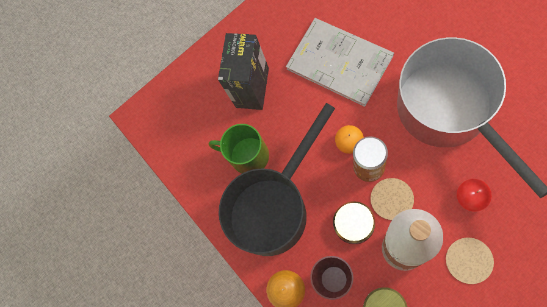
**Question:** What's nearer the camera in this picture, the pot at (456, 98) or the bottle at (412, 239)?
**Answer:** the bottle

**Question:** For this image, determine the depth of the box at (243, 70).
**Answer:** 42.2 inches

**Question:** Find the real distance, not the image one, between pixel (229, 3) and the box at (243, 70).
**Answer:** 43.3 inches

